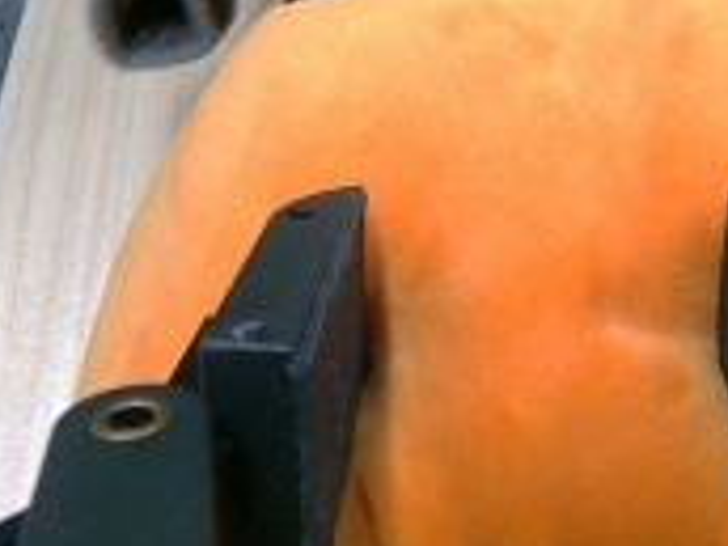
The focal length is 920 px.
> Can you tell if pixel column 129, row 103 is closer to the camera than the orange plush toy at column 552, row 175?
no
